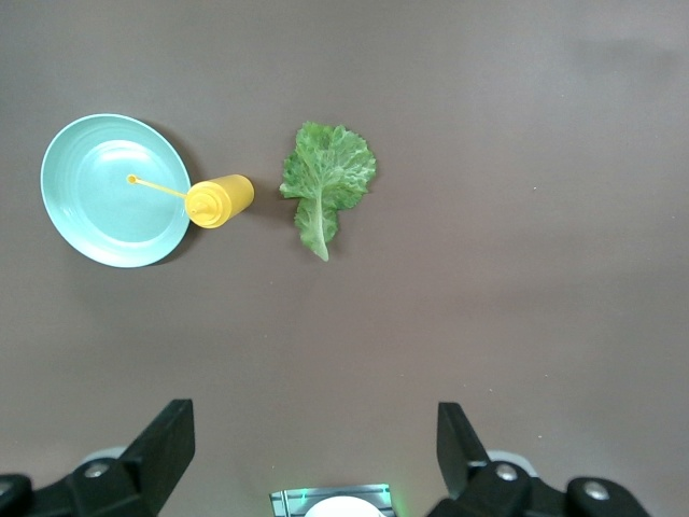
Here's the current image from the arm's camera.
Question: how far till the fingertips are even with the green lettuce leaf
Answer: 38.8 centimetres forward.

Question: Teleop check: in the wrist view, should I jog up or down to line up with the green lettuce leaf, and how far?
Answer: Jog 12.8 centimetres up.

